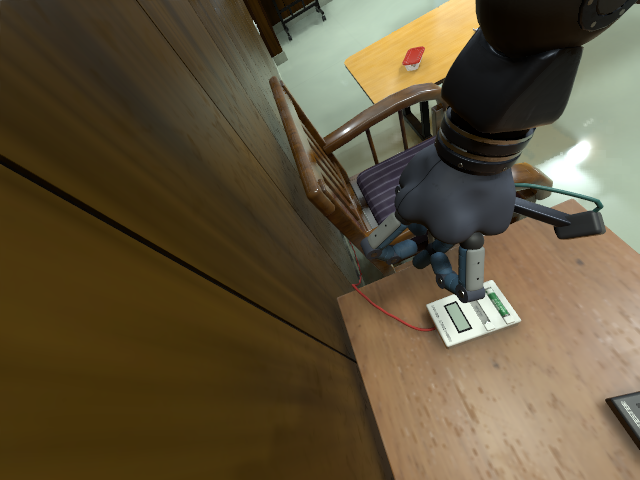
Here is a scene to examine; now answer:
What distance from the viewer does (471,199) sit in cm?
21.0

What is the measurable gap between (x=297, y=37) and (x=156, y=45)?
3.669m

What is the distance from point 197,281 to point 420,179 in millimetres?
190

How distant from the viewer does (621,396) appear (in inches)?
12.84

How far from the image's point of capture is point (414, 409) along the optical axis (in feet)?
1.342

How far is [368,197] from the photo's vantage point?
1.106 meters

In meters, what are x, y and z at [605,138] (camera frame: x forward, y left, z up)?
(1.301, -1.339, 0.476)

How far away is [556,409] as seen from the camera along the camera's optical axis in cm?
35.4

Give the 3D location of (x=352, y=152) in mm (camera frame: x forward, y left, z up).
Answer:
(1903, -223, 600)

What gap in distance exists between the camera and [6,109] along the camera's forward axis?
4.80 inches

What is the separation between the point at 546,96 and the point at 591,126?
1.765 m

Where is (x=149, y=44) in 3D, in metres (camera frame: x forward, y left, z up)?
(0.286, 0.176, 0.202)

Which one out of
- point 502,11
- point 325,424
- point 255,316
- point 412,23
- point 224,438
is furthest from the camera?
point 412,23

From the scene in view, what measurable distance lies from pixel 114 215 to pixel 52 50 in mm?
106

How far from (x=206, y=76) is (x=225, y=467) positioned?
482 millimetres

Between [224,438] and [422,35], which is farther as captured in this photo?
[422,35]

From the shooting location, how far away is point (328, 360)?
0.383 meters

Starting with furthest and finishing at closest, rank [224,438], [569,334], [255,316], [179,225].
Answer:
[569,334], [255,316], [179,225], [224,438]

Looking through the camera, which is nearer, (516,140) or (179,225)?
(516,140)

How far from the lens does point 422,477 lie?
1.210ft

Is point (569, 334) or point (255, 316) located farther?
point (569, 334)

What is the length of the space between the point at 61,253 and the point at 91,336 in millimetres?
37

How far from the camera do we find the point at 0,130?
0.380 feet
